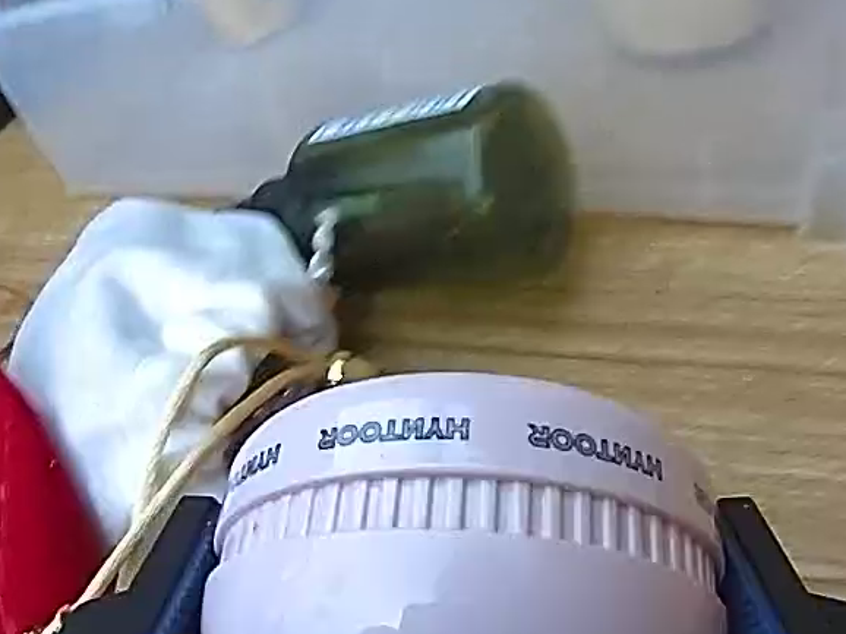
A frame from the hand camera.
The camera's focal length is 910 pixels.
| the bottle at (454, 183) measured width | 0.036 m. |
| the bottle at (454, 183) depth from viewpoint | 0.172 m. |
